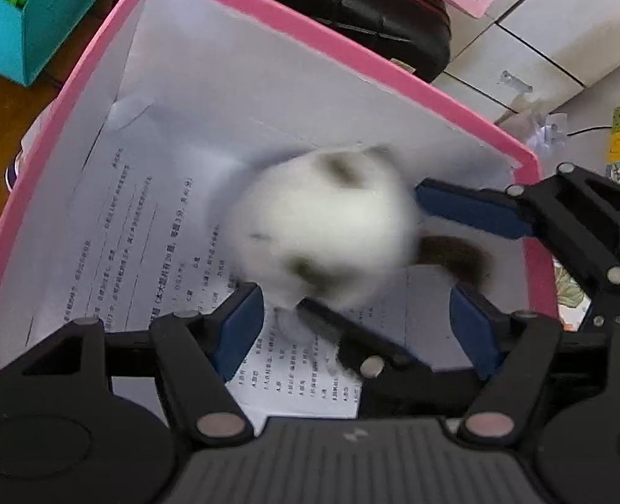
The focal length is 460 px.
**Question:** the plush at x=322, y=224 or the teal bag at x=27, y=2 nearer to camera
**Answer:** That's the plush.

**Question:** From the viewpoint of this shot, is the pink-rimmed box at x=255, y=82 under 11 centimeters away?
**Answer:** No.

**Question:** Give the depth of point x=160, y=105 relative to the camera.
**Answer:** The depth is 21.4 centimeters.

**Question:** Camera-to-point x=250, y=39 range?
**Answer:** Roughly 17.1 centimeters from the viewpoint.

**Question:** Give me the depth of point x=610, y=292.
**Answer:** The depth is 12.6 centimeters.

